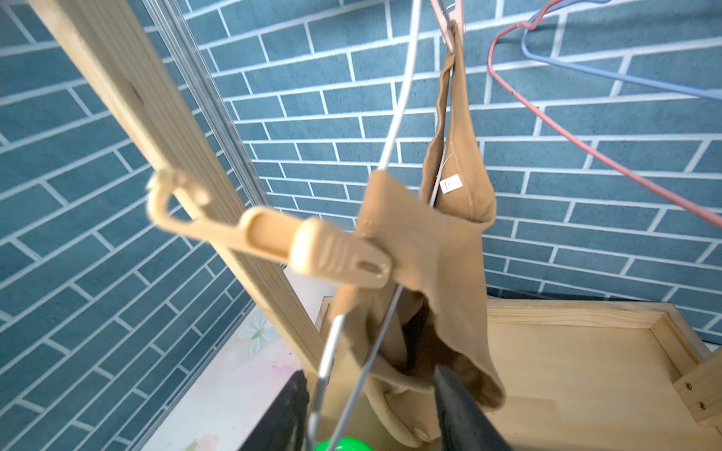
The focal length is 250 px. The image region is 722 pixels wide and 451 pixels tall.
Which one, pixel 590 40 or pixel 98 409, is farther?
pixel 98 409

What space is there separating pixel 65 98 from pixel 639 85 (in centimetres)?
69.2

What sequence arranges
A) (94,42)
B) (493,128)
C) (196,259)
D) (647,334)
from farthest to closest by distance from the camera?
(196,259) > (647,334) > (493,128) > (94,42)

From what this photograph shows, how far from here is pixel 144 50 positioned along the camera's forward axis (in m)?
0.165

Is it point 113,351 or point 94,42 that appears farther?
point 113,351

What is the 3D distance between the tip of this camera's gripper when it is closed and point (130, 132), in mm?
205

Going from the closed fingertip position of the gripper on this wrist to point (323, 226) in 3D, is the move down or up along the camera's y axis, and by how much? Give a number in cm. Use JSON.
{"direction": "up", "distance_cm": 5.2}

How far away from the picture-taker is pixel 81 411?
1.310 ft

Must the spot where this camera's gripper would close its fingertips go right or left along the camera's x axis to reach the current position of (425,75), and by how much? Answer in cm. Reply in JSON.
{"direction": "right", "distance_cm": 8.0}

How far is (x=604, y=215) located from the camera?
0.353 m

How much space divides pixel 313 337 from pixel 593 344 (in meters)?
0.448

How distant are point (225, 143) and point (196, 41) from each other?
16.4cm

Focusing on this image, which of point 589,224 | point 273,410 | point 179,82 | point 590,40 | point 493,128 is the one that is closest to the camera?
point 273,410

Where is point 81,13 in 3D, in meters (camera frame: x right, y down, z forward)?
(-0.151, -0.110, 0.136)

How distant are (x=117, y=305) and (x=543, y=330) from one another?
0.721 metres

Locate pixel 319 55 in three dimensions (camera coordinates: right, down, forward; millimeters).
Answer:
(-67, -248, 378)

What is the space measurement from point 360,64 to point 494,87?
18.3 cm

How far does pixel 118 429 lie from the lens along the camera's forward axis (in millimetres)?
446

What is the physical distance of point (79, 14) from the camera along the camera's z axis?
13.5 centimetres

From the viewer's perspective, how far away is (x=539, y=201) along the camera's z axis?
0.378 meters

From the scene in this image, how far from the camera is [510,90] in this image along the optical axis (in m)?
0.308

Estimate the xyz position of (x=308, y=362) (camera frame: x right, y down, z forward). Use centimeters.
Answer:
(-8.5, 18.2, 38.3)

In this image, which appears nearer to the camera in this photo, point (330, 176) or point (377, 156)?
point (377, 156)

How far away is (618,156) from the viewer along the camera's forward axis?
0.308 meters

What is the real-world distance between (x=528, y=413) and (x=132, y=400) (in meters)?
0.665

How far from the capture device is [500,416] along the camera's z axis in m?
0.364

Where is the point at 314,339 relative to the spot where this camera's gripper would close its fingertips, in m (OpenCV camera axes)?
(-0.078, 0.101, 0.296)
